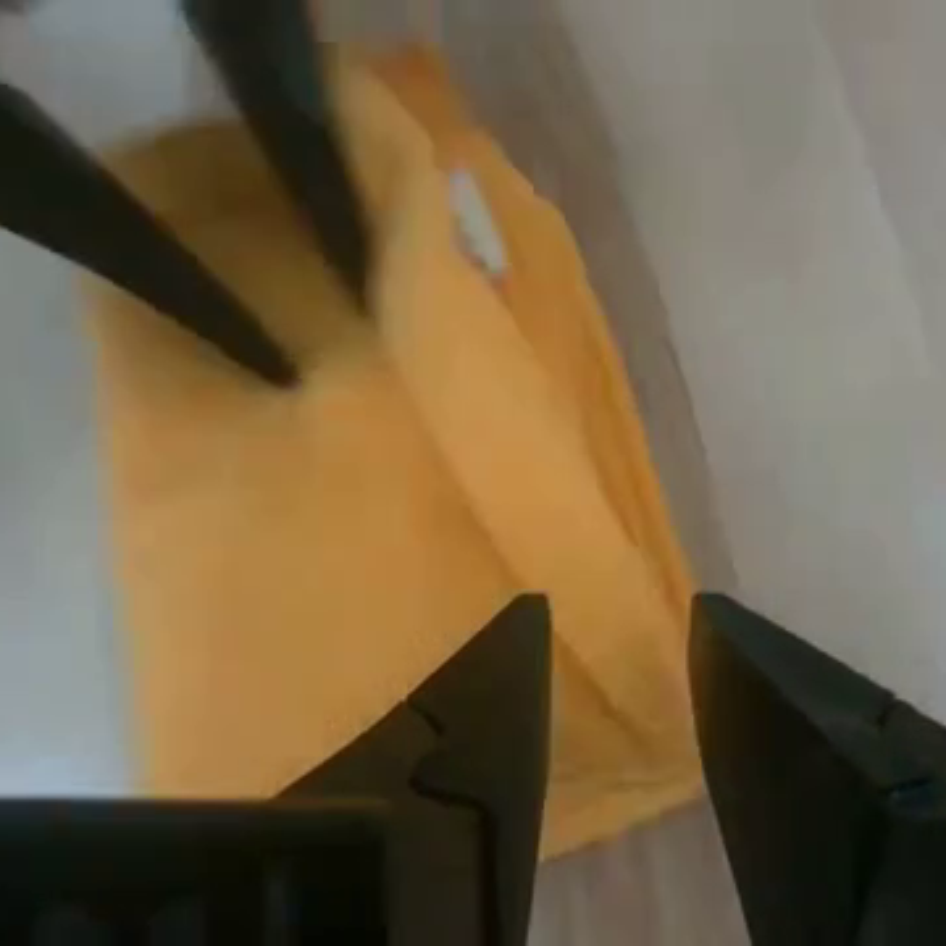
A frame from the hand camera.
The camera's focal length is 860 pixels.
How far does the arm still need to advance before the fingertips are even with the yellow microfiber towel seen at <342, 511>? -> Approx. 72 mm.
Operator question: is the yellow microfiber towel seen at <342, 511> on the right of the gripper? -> nope
